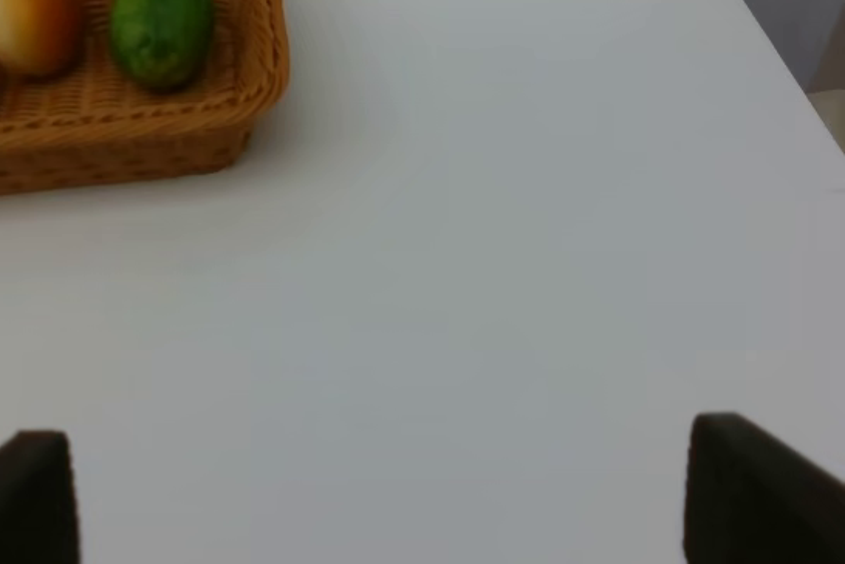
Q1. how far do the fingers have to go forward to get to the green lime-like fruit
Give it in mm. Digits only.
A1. 396

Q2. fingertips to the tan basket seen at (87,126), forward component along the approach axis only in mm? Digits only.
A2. 331

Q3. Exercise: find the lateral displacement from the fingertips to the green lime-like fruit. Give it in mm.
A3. 100 to the left

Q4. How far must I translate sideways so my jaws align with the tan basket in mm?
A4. 127 to the left

